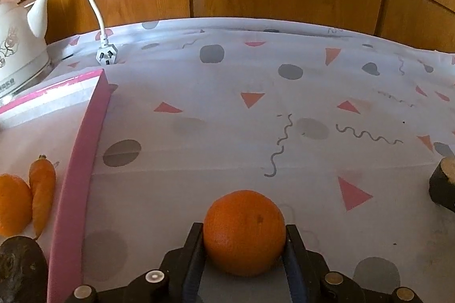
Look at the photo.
(1) Quick check: is the orange at (244,226) too wide for fingers that open to 20 mm?
a) Yes b) No
Solution: a
(2) Moving the orange at (244,226) horizontally to reach the pink-rimmed box at (58,121): right or left?
a) left b) right
Solution: a
(3) Does moving the orange at (244,226) to where the pink-rimmed box at (58,121) is mean moving it farther from the camera or closer to the camera?
a) farther b) closer
Solution: a
